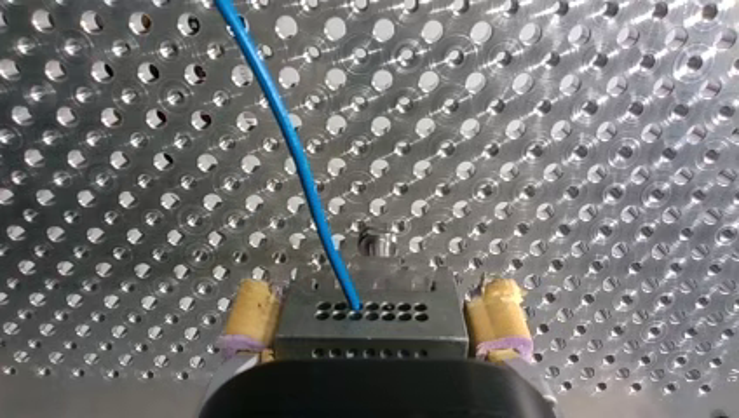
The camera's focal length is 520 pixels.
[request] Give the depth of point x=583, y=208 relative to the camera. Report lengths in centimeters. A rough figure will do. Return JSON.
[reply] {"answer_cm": 25}
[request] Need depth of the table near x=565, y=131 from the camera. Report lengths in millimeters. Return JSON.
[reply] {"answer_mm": 234}
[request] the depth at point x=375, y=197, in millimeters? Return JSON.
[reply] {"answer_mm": 249}
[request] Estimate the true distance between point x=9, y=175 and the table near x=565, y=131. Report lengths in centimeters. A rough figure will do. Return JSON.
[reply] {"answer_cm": 26}
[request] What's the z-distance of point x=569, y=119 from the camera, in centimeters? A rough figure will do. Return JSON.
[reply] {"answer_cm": 23}
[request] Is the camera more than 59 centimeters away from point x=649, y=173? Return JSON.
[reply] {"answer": false}
